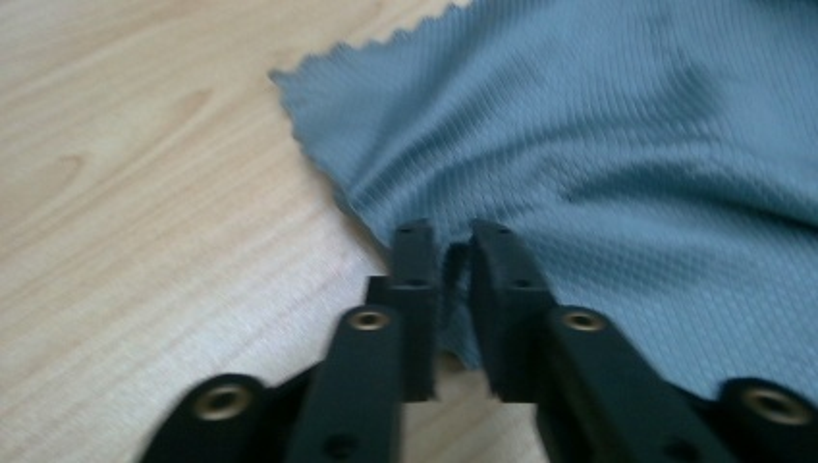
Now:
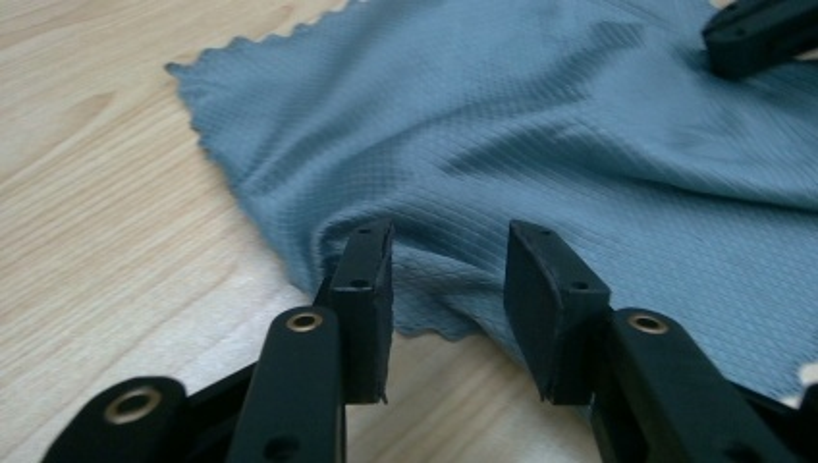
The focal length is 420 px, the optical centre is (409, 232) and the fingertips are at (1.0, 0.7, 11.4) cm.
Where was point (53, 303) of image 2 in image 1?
[165, 299]
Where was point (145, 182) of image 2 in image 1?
[246, 180]
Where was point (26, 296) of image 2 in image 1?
[140, 290]
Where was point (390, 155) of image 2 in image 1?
[494, 174]
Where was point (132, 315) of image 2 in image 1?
[241, 316]
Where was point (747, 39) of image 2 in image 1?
out of view
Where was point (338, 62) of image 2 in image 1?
[439, 70]
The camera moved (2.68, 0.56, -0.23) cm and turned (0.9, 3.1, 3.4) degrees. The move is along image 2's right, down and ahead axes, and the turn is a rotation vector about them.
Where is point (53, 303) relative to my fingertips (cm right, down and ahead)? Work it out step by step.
Match in image 1: (165, 299)
Lens distortion: small
Corrected for the turn = (165, 299) rotated by (-0.9, -3.1, -3.4) degrees = (138, 324)
Disparity in x = 138 − 53 = 85 px
Pixels from centre = 138 − 409 = -271 px
Depth = (focal length × move right − pixels from centre × move ahead) ÷ disparity = (420 × 2.68 − (-271) × (-0.23)) ÷ 85 = (1125.6 − 62.33) ÷ 85 = 1063.27 ÷ 85 = 12.5 cm
Right of the camera = (x − centre x) × depth ÷ focal length = (53 − 409) × 12.5 ÷ 420 = -10.6 cm
Down from the camera = (y − centre y) × depth ÷ focal length = (303 − 232) × 12.5 ÷ 420 = 2.1 cm
Offset = (right, down, depth) − fingertips = (-10.6, 2.1, 12.5) − (1.0, 0.7, 11.4) = (-11.6, 1.4, 1.1) cm
Between the fingers? no
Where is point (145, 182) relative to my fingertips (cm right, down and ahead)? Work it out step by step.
Match in image 1: (246, 180)
Lens distortion: small
Corrected for the turn = (246, 180) rotated by (-0.9, -3.1, -3.4) degrees = (217, 196)
Disparity in x = 217 − 145 = 72 px
Pixels from centre = 217 − 409 = -192 px
Depth = (focal length × move right − pixels from centre × move ahead) ÷ disparity = (420 × 2.68 − (-192) × (-0.23)) ÷ 72 = (1125.6 − 44.16) ÷ 72 = 1081.44 ÷ 72 = 15.0 cm
Right of the camera = (x − centre x) × depth ÷ focal length = (145 − 409) × 15.0 ÷ 420 = -9.4 cm
Down from the camera = (y − centre y) × depth ÷ focal length = (182 − 232) × 15.0 ÷ 420 = -1.8 cm
Offset = (right, down, depth) − fingertips = (-9.4, -1.8, 15.0) − (1.0, 0.7, 11.4) = (-10.4, -2.5, 3.6) cm
Between the fingers? no
